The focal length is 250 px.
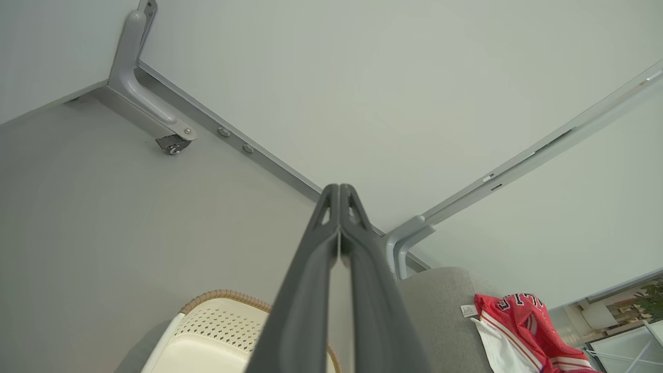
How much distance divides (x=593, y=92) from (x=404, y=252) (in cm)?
69.4

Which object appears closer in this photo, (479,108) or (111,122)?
(111,122)

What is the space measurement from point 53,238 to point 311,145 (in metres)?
0.541

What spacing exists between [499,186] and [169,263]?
874 millimetres

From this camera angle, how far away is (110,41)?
0.433m

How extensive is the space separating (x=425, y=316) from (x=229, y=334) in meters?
0.418

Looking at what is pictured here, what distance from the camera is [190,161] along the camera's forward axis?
2.049ft

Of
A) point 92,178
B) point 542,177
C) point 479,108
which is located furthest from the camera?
point 542,177

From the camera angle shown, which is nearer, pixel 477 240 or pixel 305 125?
pixel 305 125

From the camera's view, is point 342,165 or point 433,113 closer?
point 433,113

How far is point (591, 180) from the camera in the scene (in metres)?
0.720

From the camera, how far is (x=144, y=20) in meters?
0.444

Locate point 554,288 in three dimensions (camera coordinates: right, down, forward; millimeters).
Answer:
(972, 478, 1067)

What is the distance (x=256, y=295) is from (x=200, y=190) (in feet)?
0.895

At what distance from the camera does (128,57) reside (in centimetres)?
47.5

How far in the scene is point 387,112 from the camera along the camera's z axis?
64.2cm

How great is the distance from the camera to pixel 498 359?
450 millimetres

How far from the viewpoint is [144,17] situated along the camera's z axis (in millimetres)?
441

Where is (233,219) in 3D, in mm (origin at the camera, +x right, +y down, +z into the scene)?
(-237, 98, 614)

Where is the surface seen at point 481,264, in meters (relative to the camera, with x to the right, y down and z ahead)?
(0.590, 0.334, 0.986)

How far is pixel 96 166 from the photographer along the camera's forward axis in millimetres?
472

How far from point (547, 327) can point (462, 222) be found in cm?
43.1

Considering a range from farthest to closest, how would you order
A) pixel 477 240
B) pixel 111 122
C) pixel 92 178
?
pixel 477 240 → pixel 111 122 → pixel 92 178
